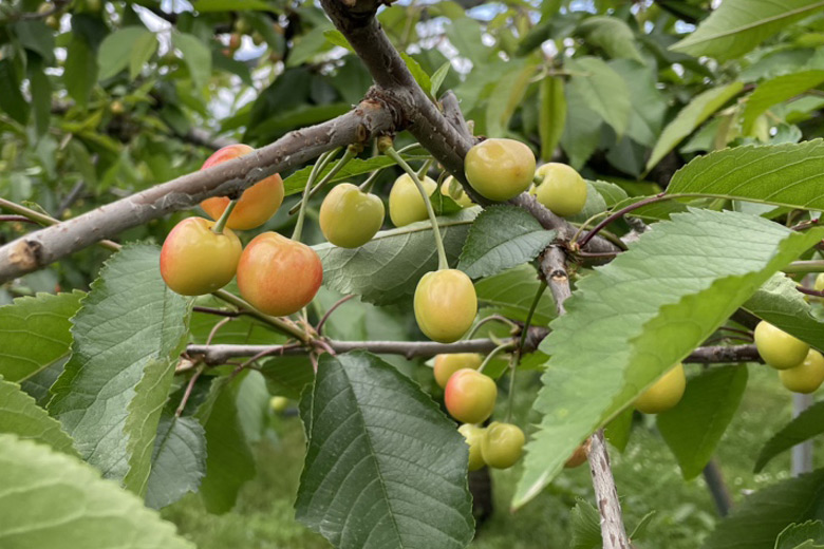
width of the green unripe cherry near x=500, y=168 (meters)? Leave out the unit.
0.018

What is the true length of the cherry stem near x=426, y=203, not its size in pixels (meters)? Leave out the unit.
0.034

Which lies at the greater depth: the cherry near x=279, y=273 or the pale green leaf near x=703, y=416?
pale green leaf

